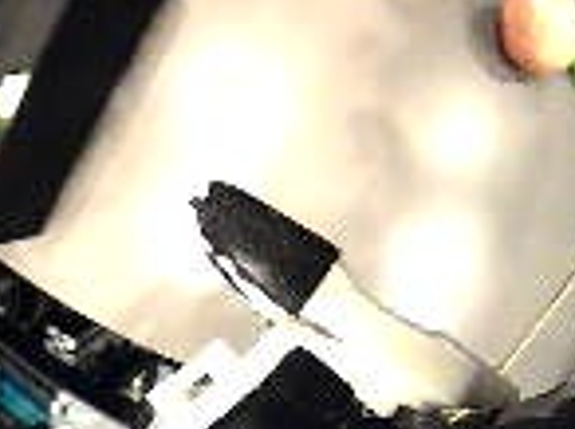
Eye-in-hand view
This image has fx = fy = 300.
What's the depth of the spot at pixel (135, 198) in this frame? Looks like 0.314 m.
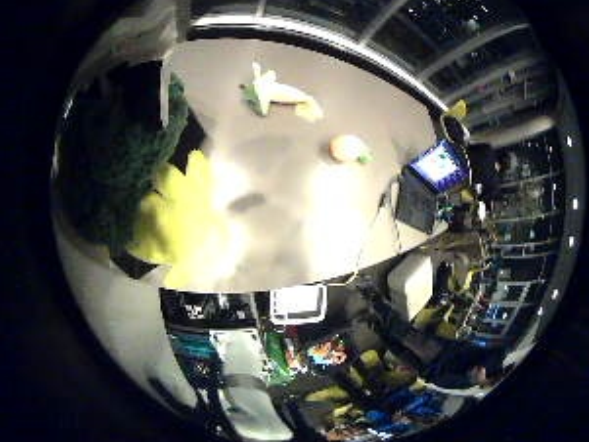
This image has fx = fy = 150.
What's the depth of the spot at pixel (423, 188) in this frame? Looks like 0.555 m.
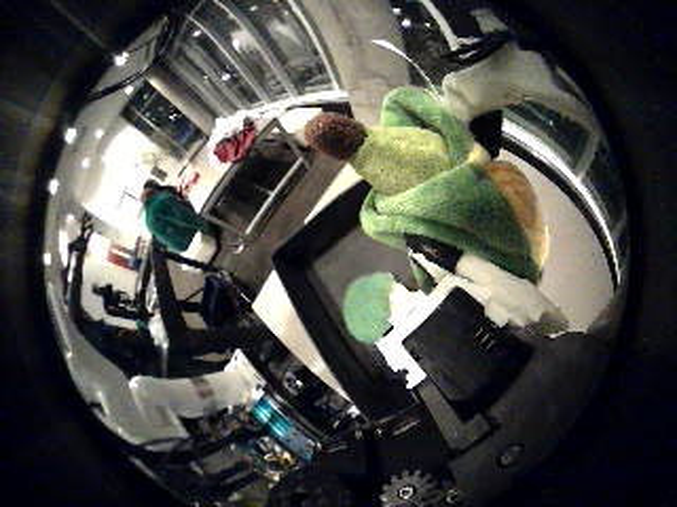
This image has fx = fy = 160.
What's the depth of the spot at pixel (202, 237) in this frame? Looks like 1.471 m.
